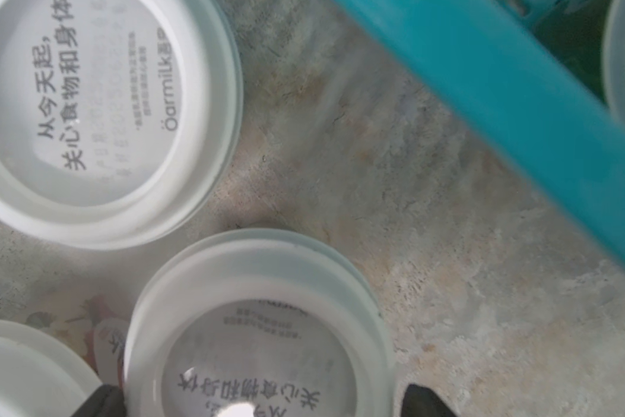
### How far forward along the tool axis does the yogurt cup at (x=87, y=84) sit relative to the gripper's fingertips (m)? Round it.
0.03 metres

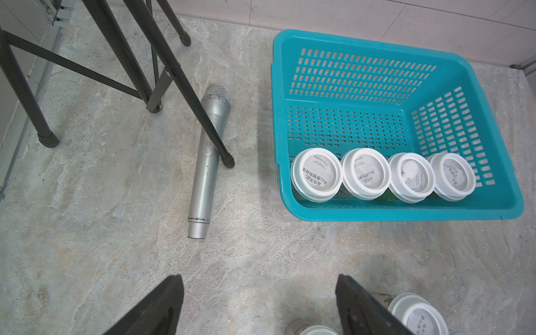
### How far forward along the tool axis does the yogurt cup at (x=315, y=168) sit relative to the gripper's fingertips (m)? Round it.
0.17 metres

